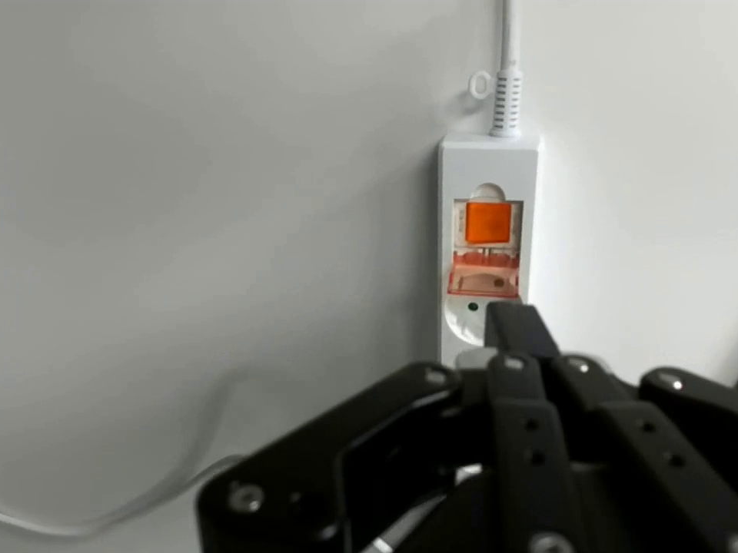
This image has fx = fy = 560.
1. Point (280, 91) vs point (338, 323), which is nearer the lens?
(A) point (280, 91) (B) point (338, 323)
A
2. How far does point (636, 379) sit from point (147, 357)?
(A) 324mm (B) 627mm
A
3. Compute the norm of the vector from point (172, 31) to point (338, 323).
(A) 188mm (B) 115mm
A
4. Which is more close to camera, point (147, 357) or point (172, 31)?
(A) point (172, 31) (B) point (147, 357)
A
